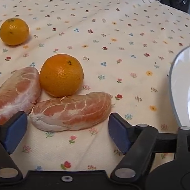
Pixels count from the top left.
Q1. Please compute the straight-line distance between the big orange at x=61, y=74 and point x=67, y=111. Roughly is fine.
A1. The estimated distance from point x=67, y=111 to the big orange at x=61, y=74 is 36 mm.

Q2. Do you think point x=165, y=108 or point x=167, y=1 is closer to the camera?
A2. In this photo, of point x=165, y=108 and point x=167, y=1, the one closer to the camera is point x=165, y=108.

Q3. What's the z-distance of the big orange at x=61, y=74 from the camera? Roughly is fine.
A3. The depth at the big orange at x=61, y=74 is 177 mm.

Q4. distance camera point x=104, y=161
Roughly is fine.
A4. Point x=104, y=161 has a depth from the camera of 154 mm.

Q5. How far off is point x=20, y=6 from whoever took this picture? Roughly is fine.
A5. Along the camera's viewing axis, point x=20, y=6 is 333 mm out.

